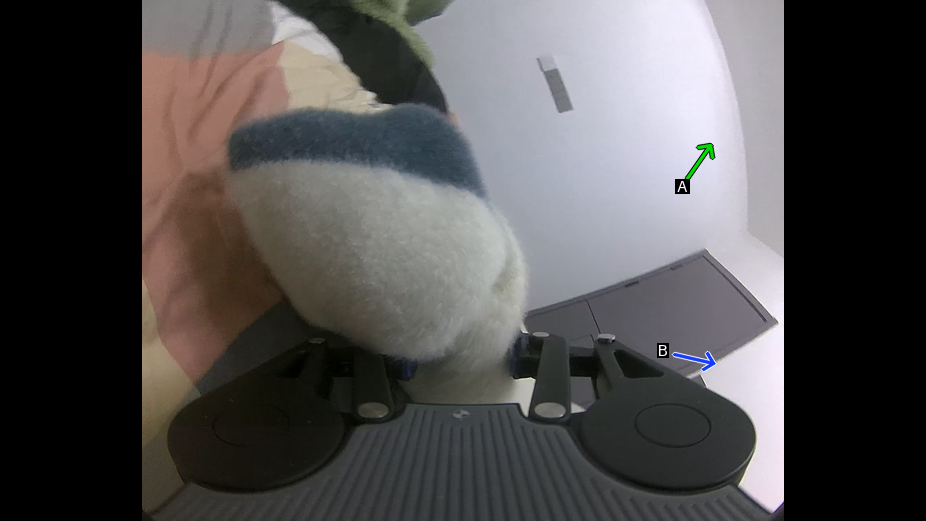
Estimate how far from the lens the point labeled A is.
1.45 metres or so.
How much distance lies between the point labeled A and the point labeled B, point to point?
I'd say 1.42 metres.
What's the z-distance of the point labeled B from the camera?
I'd say 1.06 metres.
